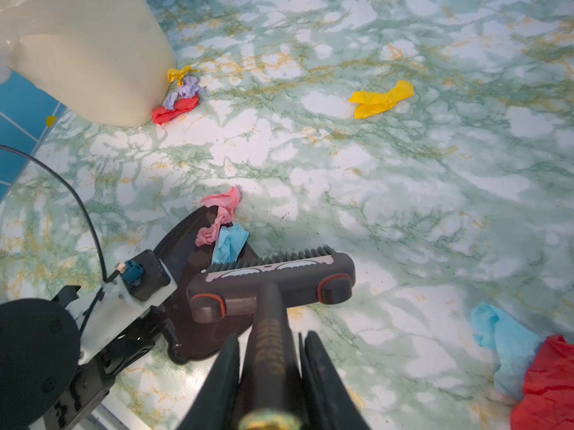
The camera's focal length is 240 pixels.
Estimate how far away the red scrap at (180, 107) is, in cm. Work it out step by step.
True span ≈ 8.7 cm
Opposite edges: (153, 118), (198, 101)
Span in the image = √((198 − 153)² + (118 − 101)²) = 48 px
Depth = focal length × true span ÷ span in the image = 240 × 8.7 ÷ 48 = 43.5 cm
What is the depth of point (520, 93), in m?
0.306
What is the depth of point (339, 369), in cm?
25.6
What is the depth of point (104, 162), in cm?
44.4
